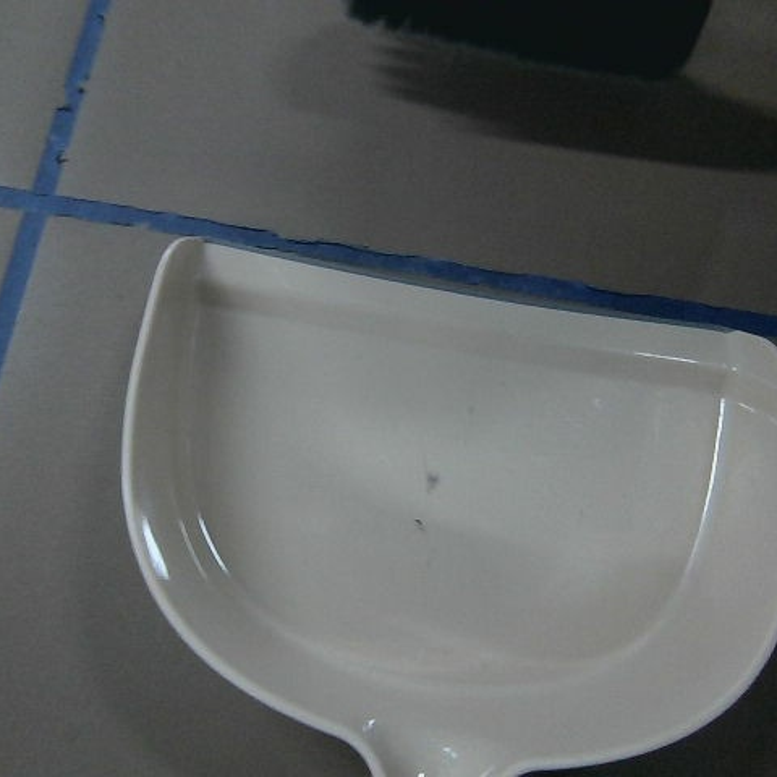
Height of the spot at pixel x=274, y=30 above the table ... 0.0 centimeters.
